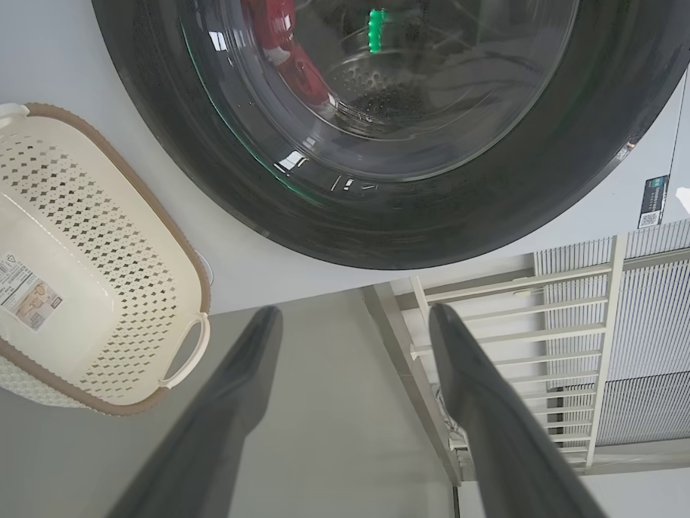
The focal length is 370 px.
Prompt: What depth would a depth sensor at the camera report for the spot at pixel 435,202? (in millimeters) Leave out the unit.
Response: 387

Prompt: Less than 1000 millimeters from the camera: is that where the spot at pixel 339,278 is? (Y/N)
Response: Y

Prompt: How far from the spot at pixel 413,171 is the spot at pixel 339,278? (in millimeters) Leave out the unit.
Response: 181

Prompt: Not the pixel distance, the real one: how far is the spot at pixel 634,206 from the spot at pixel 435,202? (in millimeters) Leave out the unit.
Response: 233

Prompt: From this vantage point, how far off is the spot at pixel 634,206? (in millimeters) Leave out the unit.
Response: 399

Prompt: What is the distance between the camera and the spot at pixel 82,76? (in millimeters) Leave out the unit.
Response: 366

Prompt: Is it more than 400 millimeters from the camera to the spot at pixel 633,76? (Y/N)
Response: N

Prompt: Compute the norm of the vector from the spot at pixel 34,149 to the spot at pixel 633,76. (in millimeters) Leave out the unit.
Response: 561

